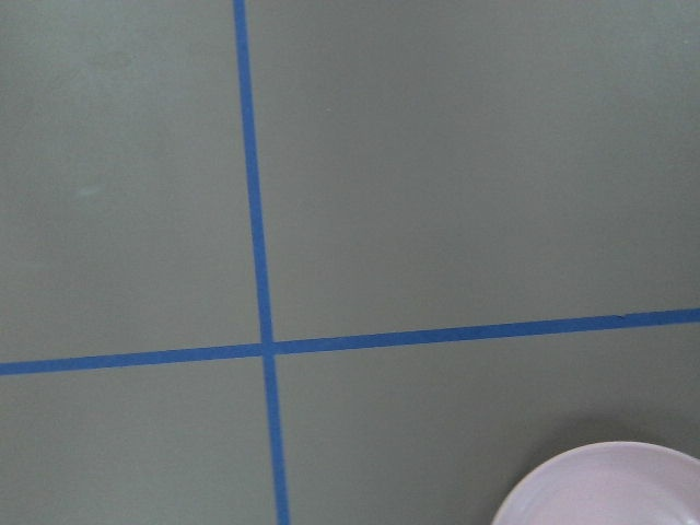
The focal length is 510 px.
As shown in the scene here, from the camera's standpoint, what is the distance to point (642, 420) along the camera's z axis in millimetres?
367

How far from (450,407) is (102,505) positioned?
280mm

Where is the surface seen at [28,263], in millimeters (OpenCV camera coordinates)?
(-260, -1, 410)

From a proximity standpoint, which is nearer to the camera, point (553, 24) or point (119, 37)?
point (553, 24)

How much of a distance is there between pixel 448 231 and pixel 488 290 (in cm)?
5.3

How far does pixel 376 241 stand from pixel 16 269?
0.958 feet

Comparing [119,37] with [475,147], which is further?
[119,37]

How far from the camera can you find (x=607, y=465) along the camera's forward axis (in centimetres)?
36.1

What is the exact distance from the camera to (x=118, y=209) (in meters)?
0.407

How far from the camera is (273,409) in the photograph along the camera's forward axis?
1.273 feet

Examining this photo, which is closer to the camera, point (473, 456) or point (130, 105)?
point (473, 456)

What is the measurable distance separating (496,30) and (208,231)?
272 mm

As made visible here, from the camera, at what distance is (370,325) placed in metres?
0.386

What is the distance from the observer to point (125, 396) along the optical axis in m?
0.397

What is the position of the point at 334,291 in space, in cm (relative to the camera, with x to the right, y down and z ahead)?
(-1.2, 2.1, 39.0)

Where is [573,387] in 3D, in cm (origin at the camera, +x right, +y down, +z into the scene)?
(16.4, 9.0, 37.2)

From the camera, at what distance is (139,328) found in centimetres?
40.0

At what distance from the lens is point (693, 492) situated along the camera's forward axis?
0.353m

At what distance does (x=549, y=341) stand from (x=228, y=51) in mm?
336

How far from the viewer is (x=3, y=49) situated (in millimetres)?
423

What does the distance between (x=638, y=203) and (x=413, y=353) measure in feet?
0.655
